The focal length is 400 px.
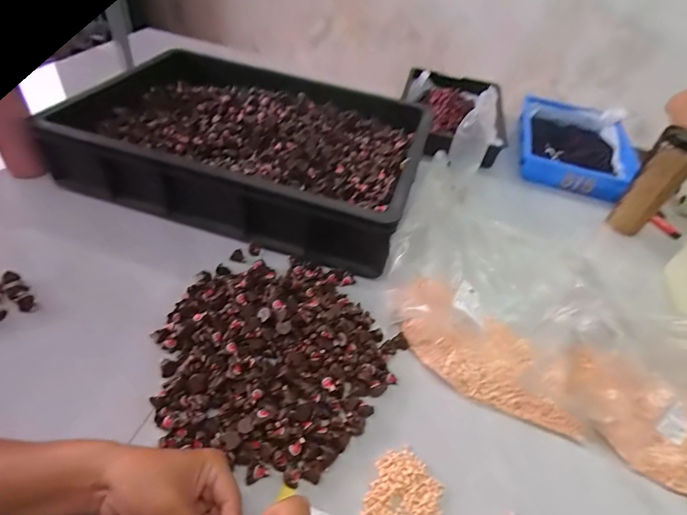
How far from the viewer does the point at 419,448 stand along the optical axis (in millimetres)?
475

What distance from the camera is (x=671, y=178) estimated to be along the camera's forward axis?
2.239ft

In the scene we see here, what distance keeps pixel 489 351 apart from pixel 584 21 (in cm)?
191.2

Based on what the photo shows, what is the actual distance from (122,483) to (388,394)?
0.288 meters

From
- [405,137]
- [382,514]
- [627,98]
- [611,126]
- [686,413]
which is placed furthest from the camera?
[627,98]

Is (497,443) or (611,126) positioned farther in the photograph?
(611,126)

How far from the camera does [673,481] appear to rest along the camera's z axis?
1.442ft

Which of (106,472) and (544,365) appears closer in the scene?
(106,472)

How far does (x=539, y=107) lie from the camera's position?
1.055 metres

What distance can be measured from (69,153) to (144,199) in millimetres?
132

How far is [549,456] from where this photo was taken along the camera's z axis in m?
0.458

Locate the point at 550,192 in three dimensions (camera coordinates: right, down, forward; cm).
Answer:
(44.0, -13.8, 85.6)

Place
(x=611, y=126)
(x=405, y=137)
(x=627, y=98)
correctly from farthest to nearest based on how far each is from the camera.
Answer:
(x=627, y=98)
(x=611, y=126)
(x=405, y=137)

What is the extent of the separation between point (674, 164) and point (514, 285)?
342 mm

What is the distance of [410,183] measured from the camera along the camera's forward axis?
2.057ft

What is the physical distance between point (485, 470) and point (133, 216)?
0.651 m

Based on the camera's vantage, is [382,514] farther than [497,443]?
No

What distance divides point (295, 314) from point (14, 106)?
0.554 m

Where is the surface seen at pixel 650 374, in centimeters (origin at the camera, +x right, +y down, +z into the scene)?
(33.4, 12.8, 44.0)

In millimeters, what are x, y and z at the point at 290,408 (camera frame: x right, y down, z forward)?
(-59, 167, 449)

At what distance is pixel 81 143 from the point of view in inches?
24.19

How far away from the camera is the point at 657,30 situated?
173.4 centimetres

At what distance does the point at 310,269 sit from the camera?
1.995ft
